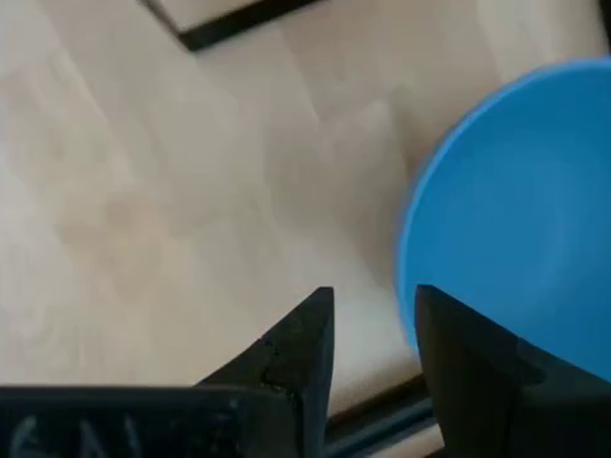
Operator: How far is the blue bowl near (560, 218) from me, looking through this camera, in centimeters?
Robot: 21.4 centimeters
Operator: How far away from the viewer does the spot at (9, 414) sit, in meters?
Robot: 0.037 meters
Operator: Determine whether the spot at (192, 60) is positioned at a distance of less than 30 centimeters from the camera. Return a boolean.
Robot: true
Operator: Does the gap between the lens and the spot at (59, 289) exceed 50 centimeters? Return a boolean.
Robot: false
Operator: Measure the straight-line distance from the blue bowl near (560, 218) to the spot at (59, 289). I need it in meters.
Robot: 0.263 meters
